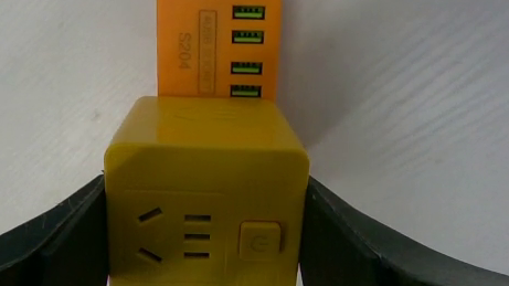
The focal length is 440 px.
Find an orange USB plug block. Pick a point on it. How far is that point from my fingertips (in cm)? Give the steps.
Where the fingertips would meet: at (205, 185), depth ≈ 14.9 cm
Orange USB plug block: at (218, 39), depth ≈ 16.6 cm
Forward = object depth − fingertip depth = 16.6 − 14.9 = 1.7 cm
Right of the fingertips ≈ 0.5 cm
Down from the fingertips ≈ -5.4 cm
Total distance = √(forward² + right² + down²) = √(1.7² + 0.5² + (-5.4)²) = 5.7 cm
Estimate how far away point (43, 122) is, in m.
0.242
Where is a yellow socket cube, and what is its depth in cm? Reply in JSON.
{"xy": [203, 214], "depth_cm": 12.1}
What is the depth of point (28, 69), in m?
0.234
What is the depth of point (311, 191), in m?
0.125
